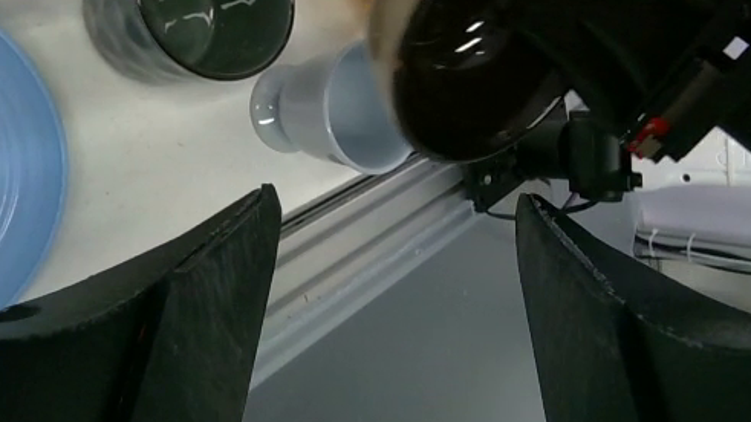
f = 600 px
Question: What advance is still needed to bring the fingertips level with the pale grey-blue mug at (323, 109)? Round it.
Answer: approx. 15 cm

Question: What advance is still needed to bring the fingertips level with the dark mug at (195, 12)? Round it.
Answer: approx. 22 cm

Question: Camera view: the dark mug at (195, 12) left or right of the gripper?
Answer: left

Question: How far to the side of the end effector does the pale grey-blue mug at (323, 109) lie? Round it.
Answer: left by 5 cm

